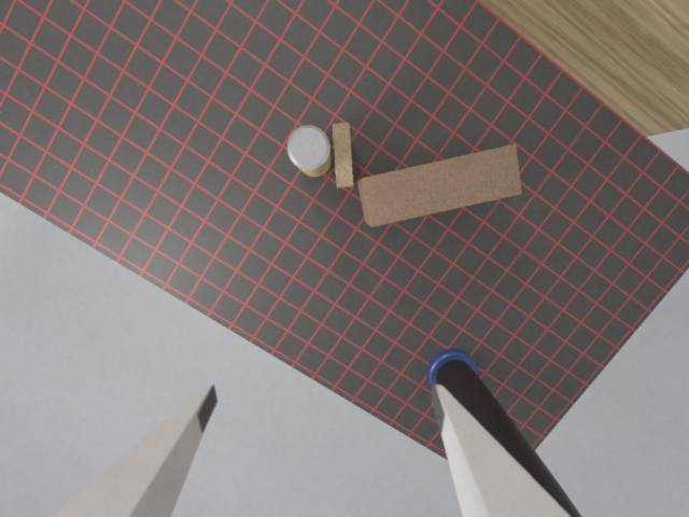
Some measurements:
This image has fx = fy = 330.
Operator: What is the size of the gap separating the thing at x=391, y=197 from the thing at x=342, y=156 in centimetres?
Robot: 1
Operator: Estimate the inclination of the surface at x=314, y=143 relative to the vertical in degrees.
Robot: 90
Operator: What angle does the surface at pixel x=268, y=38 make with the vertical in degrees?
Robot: 90
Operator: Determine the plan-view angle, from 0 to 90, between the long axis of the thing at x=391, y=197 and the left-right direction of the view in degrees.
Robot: 12
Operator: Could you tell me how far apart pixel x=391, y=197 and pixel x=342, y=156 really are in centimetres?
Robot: 10
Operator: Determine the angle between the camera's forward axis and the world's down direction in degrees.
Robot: 10
